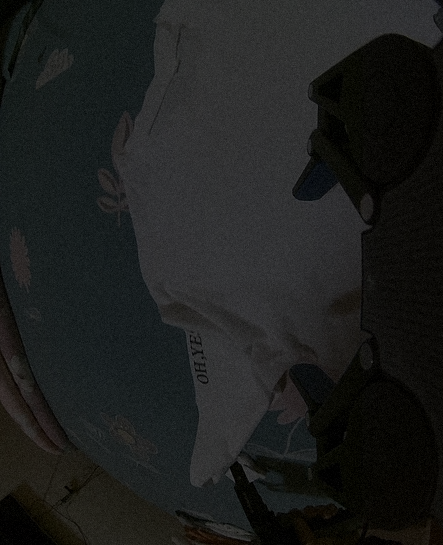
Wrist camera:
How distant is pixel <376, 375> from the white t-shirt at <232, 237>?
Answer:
17.3 centimetres
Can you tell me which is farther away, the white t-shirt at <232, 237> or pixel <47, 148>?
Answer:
Pixel <47, 148>
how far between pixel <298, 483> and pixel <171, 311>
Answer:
35.1 centimetres
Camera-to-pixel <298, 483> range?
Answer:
30.8 centimetres
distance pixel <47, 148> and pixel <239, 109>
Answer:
32.4 centimetres
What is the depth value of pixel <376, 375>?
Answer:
5.7 centimetres
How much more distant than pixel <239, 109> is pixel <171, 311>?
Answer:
9.5 centimetres
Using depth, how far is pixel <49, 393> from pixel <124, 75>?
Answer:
97.3 centimetres
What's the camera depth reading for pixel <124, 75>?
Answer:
19.7 centimetres
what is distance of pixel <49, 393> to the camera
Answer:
67.3 centimetres
